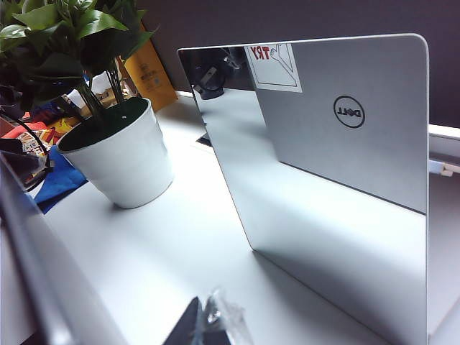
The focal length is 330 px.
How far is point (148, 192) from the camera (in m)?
0.530
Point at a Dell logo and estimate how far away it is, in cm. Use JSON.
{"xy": [348, 112], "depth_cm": 16.2}
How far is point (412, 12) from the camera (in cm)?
33.8
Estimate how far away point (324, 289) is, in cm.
29.0
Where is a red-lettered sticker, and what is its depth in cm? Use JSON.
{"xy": [274, 65], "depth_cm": 18.6}
